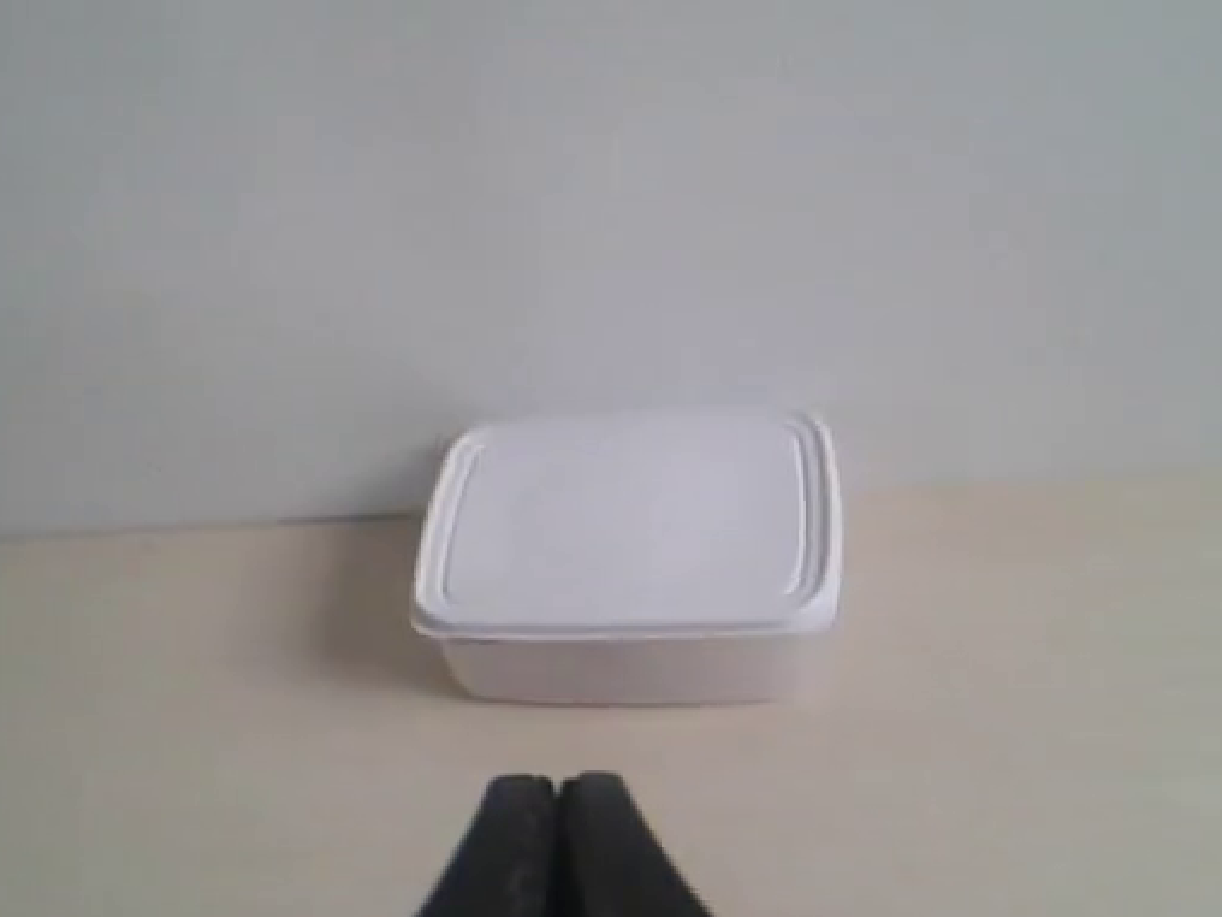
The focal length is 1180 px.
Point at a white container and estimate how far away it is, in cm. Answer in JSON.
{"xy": [645, 559], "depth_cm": 48.2}
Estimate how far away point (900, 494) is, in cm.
55.4
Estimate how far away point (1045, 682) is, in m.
0.48
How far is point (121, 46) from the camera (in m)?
0.41
